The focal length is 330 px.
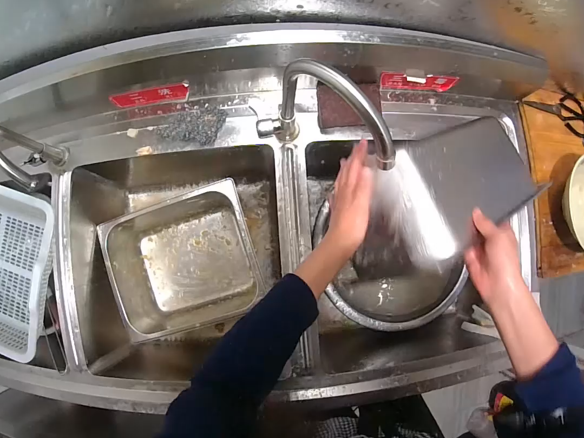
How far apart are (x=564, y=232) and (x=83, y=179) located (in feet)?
3.305

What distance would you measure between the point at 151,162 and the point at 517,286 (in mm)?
791

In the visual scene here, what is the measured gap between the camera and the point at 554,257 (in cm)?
52.1

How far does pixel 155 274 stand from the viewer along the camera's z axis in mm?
781

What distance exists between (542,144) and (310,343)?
609 mm

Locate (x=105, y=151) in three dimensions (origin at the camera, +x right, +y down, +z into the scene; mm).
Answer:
(-348, -125, 540)

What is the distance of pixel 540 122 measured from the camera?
0.546 m

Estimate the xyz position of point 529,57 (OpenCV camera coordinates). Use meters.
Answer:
(0.421, -0.298, 0.433)

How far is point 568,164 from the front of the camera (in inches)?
20.97

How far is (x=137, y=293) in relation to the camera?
0.703 m

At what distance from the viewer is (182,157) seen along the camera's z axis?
78.6 centimetres

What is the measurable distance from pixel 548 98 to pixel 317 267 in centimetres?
67.1

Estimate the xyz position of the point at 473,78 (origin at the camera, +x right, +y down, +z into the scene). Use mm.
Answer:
(365, -291, 560)

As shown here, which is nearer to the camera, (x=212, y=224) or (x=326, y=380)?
(x=326, y=380)

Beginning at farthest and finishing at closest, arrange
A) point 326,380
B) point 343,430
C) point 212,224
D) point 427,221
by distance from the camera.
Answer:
point 212,224 > point 326,380 > point 343,430 > point 427,221

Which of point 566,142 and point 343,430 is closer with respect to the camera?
point 343,430

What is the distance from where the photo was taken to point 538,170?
21.10 inches

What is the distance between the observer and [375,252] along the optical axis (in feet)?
1.441

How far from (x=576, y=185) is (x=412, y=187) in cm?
50.1

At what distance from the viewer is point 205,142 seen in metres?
0.538

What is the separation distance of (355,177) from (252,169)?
1.415 ft

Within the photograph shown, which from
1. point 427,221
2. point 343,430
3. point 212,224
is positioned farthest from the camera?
point 212,224
